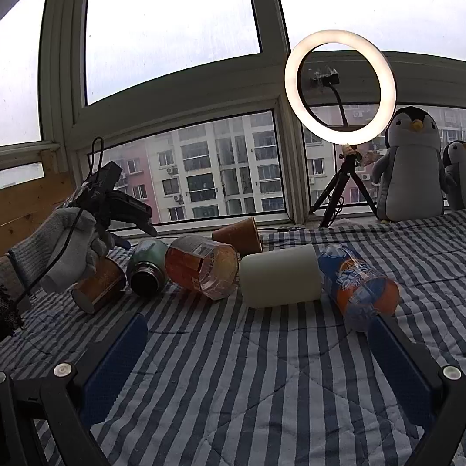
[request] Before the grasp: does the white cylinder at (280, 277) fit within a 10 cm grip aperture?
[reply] yes
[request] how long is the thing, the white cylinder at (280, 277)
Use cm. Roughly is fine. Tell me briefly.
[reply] 10 cm.
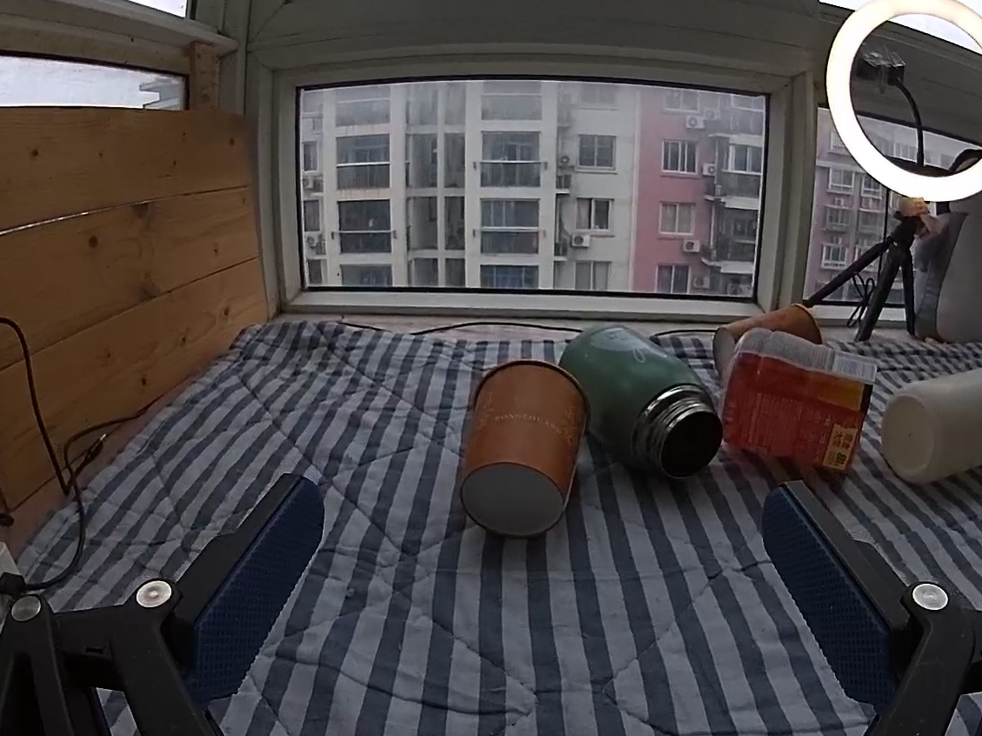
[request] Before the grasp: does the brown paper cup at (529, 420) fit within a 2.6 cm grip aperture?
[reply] no
